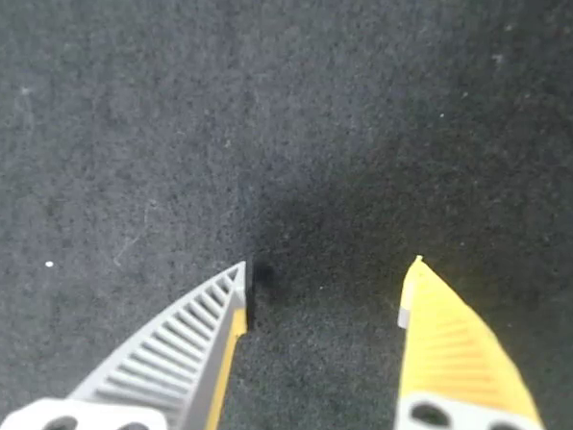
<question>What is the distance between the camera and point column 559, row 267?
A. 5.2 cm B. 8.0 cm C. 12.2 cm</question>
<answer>C</answer>
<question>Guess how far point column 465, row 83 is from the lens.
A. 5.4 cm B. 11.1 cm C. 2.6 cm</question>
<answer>B</answer>
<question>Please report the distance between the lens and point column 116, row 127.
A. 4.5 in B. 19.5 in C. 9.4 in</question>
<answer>A</answer>
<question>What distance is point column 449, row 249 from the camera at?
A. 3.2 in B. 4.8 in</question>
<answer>B</answer>
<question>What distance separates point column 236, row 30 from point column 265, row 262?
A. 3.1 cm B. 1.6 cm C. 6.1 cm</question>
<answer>C</answer>
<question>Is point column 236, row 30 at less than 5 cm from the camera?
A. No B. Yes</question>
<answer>A</answer>
